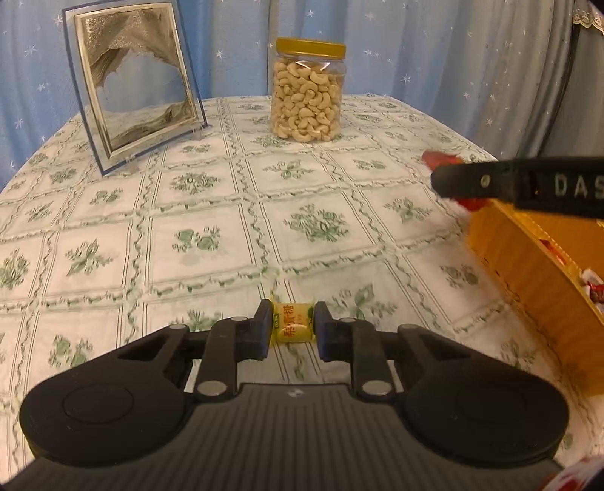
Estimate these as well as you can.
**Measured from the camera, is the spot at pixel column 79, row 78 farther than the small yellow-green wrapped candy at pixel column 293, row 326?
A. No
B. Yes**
B

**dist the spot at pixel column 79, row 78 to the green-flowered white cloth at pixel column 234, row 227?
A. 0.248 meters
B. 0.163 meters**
A

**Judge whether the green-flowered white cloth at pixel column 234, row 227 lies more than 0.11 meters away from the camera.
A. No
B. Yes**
B

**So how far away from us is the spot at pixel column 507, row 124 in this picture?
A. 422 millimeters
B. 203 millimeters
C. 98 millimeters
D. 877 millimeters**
D

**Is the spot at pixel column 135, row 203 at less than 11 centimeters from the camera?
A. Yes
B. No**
B

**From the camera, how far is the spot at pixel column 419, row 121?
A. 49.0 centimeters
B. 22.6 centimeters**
A

